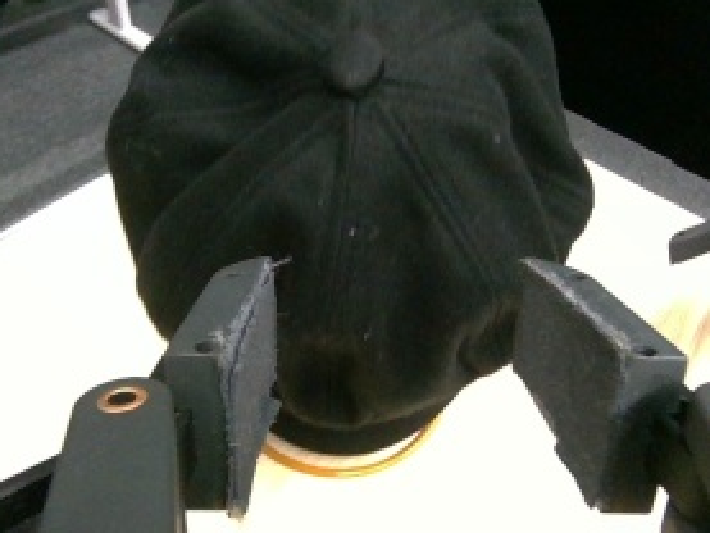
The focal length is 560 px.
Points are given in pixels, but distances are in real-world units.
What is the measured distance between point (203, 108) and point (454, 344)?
12.9cm

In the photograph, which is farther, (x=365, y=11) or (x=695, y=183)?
(x=695, y=183)

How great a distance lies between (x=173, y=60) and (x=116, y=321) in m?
0.234

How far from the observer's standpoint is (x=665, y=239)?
0.508 m

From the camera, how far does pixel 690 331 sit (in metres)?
0.445

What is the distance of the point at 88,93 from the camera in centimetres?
155.4

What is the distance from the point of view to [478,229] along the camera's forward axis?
0.629ft

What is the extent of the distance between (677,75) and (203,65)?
53.10 inches

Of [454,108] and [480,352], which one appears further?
[480,352]

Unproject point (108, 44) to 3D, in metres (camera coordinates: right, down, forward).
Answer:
(-0.771, -0.694, 1.713)

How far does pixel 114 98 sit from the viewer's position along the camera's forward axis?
1.549 m

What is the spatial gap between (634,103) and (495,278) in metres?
1.370

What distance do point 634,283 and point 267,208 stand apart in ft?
1.284

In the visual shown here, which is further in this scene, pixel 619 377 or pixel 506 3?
pixel 506 3

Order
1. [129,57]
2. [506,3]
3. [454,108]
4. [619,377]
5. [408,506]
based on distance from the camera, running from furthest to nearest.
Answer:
[129,57], [408,506], [506,3], [454,108], [619,377]

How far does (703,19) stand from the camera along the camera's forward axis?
1134mm

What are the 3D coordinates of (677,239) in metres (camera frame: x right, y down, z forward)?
(0.219, -0.018, 0.378)

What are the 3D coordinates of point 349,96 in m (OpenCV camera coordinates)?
(-0.002, -0.053, 0.172)

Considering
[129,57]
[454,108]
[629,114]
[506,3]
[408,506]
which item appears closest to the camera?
[454,108]

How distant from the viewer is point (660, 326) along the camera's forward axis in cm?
44.5

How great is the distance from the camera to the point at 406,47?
179 millimetres

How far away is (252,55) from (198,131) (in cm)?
3.4

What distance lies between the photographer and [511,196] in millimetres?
197
